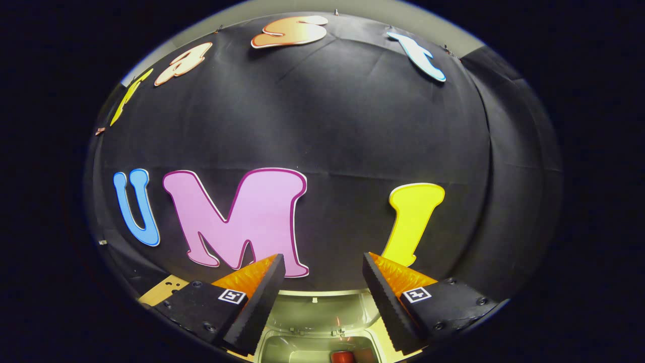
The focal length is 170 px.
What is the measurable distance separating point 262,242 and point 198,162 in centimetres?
22.7

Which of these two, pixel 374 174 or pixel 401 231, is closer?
pixel 374 174

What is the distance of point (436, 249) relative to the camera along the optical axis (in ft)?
1.188

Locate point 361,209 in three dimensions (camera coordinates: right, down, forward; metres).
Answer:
(0.074, 0.051, 0.300)

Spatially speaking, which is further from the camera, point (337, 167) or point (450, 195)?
point (450, 195)

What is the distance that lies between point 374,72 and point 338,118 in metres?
0.158

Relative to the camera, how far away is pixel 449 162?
0.299 m

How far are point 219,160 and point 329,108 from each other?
0.226 m

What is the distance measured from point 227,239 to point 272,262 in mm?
246

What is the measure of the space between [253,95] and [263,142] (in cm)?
11.3

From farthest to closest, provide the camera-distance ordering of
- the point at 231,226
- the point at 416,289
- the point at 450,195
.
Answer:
the point at 450,195 → the point at 231,226 → the point at 416,289

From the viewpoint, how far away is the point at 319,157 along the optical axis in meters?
0.272

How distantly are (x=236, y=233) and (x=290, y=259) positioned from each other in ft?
0.430

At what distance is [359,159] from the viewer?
27.8 centimetres

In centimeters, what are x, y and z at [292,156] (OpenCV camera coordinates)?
(-5.1, -5.8, 26.8)

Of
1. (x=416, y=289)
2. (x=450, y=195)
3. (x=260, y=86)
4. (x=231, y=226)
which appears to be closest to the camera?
(x=416, y=289)

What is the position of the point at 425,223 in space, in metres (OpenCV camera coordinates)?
(0.248, 0.102, 0.325)

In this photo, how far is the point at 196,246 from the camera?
0.292 metres

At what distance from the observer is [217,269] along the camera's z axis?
320mm

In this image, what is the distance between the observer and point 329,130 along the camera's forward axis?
26.4cm

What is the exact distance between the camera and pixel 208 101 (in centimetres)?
22.5

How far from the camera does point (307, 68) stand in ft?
0.772

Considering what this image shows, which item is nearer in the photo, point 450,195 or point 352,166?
point 352,166
